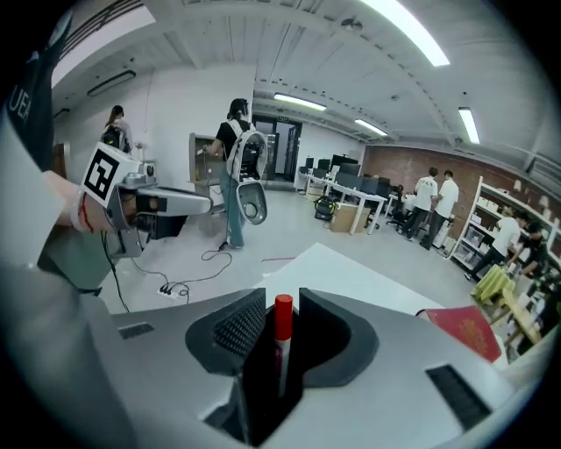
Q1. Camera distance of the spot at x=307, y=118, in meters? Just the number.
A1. 3.65

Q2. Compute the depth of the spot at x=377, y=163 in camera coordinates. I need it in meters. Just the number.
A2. 4.21

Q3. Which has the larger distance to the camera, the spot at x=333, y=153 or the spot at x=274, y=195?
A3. spot at x=333, y=153

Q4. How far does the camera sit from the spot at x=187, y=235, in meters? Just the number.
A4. 1.73

